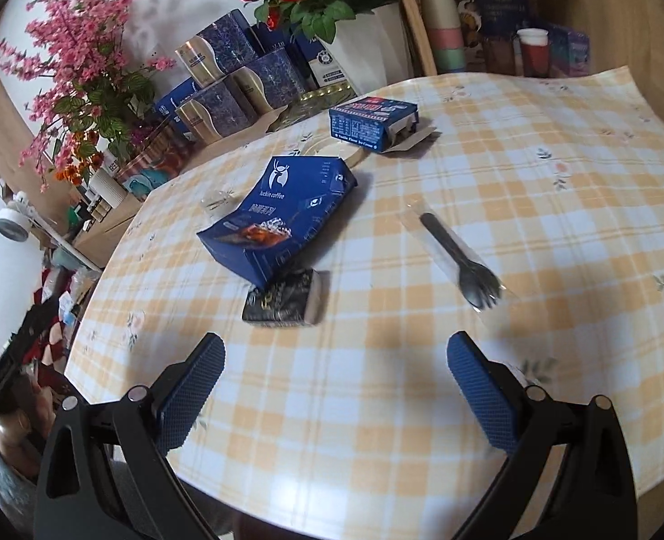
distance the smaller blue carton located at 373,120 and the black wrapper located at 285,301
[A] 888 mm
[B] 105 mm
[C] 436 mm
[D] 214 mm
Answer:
D
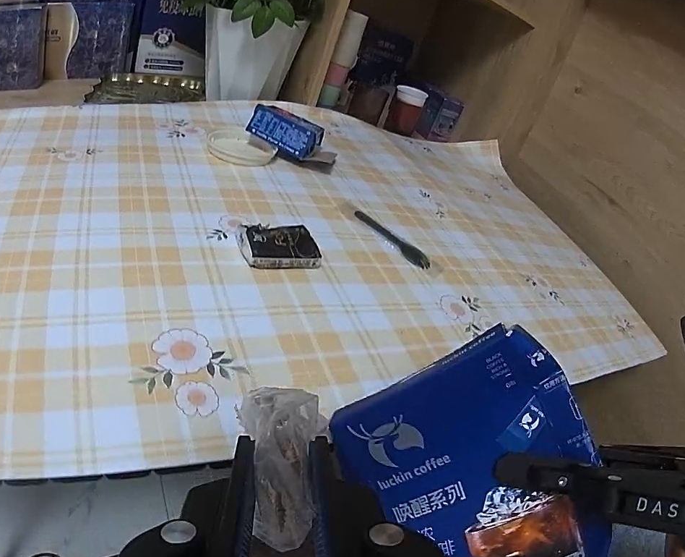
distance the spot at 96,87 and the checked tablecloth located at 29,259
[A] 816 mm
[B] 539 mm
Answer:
B
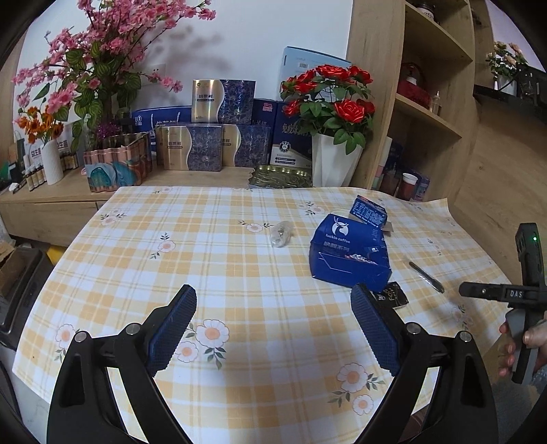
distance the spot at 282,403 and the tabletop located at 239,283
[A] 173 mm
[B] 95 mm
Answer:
A
